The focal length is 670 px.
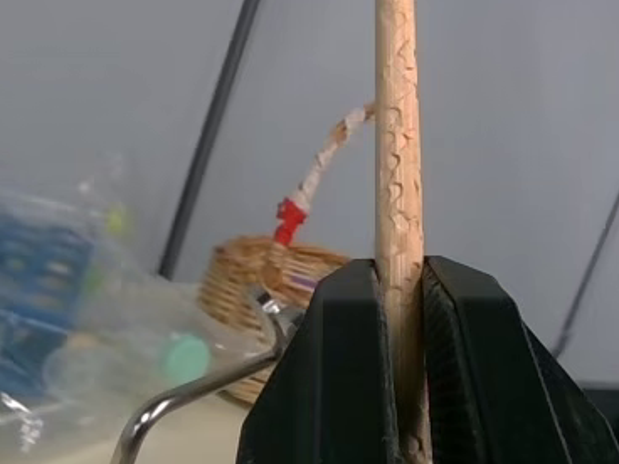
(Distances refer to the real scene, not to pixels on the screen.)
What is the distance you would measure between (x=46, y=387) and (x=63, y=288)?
89 millimetres

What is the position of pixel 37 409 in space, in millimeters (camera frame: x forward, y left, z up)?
(391, 158, -104)

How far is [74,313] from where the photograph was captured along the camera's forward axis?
18.09 inches

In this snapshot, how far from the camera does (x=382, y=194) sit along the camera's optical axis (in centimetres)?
9.6

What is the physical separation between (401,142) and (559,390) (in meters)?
0.045

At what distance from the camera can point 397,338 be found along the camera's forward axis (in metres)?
0.088

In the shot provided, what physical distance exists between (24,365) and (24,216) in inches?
6.41

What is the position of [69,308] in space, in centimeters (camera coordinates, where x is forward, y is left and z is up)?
(46.0, 16.4, -5.3)

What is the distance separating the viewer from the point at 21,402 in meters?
0.388

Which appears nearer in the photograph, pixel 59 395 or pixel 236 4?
pixel 59 395

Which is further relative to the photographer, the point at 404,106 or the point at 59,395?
the point at 59,395

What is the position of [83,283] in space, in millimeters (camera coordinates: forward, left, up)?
(482, 162, -37)

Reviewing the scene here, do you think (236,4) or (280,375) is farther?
(236,4)

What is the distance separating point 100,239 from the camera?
537 mm

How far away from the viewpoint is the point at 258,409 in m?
0.067

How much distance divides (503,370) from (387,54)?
0.056 metres

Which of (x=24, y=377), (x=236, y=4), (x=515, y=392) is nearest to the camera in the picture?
(x=515, y=392)

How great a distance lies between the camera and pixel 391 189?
9.6 centimetres

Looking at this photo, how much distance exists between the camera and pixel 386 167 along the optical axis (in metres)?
0.097

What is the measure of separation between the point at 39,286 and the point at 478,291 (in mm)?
440

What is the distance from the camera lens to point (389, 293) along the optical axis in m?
0.090

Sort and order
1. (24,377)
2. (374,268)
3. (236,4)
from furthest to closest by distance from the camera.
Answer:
(236,4) → (24,377) → (374,268)

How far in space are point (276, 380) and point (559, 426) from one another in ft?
0.093
